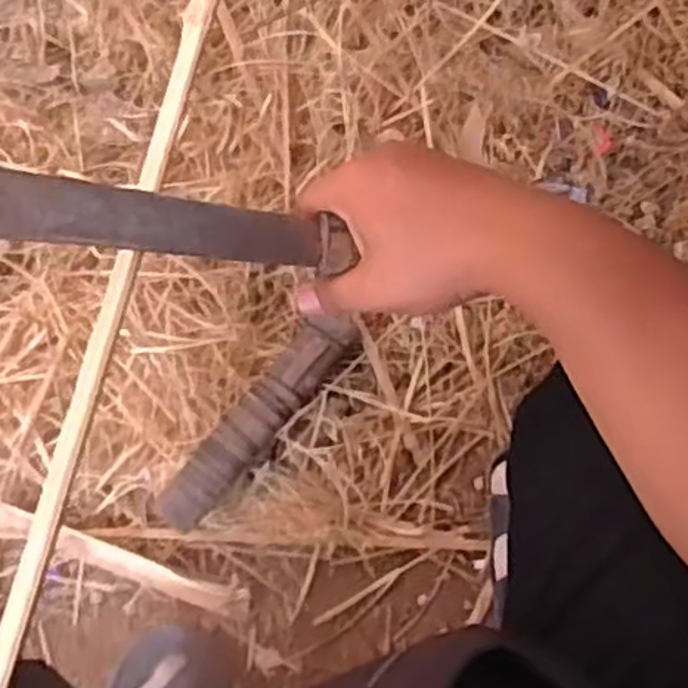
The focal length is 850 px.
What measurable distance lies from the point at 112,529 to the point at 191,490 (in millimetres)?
95

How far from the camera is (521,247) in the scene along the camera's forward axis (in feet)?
1.243

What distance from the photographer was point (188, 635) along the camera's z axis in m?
0.828

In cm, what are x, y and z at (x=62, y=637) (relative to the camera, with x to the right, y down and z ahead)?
(-24.0, 25.4, 86.8)

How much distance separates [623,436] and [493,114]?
1.941 feet

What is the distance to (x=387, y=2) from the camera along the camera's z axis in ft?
3.025

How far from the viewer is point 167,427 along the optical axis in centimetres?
84.0

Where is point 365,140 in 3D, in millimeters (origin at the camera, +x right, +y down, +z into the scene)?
(24, -214, 887)

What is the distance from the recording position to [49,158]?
0.944m

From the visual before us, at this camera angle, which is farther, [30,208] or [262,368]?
[262,368]

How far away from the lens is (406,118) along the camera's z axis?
0.906 m

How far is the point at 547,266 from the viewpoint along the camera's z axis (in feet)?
1.228

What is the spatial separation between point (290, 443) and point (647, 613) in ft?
1.566

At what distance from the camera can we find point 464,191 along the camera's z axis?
0.395m

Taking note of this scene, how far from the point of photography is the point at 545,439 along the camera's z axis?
19.00 inches

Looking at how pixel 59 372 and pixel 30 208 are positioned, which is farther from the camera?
pixel 59 372

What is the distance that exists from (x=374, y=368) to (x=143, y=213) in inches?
18.44

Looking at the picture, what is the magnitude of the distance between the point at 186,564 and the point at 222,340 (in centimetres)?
20.3

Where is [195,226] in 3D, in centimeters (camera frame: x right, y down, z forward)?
(-6.8, -5.8, 42.5)

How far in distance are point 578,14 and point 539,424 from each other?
0.605 meters
